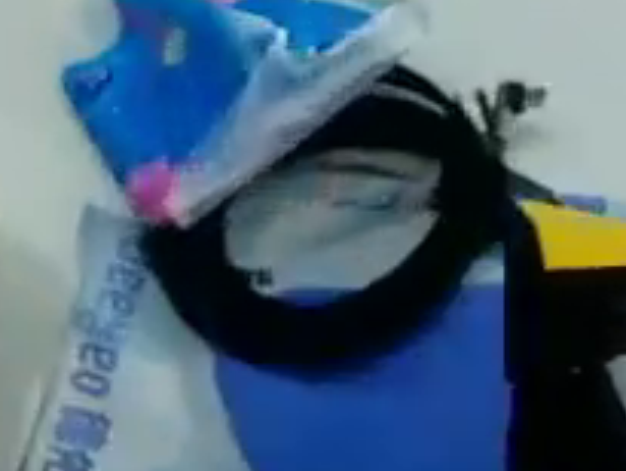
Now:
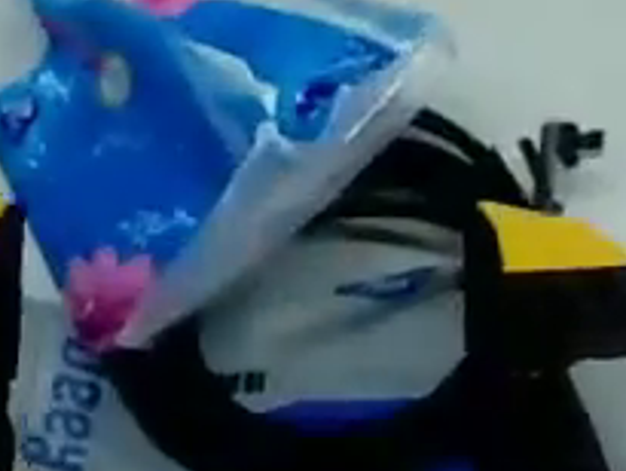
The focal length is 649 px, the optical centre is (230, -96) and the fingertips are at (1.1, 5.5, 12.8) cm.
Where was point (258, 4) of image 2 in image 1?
out of view
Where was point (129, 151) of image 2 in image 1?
[184, 95]
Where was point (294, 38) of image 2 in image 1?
[314, 16]
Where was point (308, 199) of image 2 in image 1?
[307, 116]
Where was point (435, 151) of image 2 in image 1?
[419, 108]
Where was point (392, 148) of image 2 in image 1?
[379, 95]
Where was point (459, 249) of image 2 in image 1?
[429, 176]
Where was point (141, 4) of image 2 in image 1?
out of view
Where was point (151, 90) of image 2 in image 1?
[203, 44]
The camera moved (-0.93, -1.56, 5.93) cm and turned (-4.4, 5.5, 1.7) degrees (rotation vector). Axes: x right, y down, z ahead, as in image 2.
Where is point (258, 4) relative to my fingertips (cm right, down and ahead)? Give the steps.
Match in image 1: out of view, so can't triangulate
Depth ≈ 16.9 cm
Right of the camera = (x − centre x) × depth ÷ focal length = (258 − 230) × 16.9 ÷ 649 = 0.7 cm
Down from the camera = (y − centre y) × depth ÷ focal length = (4 − (-96)) × 16.9 ÷ 649 = 2.6 cm
Offset = (right, down, depth) − fingertips = (0.7, 2.6, 16.9) − (1.1, 5.5, 12.8) = (-0.4, -2.9, 4.1) cm
Would closing now pinch that exact spot? no
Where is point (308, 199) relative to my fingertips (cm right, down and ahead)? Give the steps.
Match in image 1: (307, 116)
Lens distortion: too large to triangulate
Depth ≈ 12.6 cm
Right of the camera ≈ 1.6 cm
Down from the camera ≈ 6.2 cm
Offset = (right, down, depth) − fingertips = (1.6, 6.2, 12.6) − (1.1, 5.5, 12.8) = (0.5, 0.7, -0.2) cm
Would closing now pinch that exact spot? yes
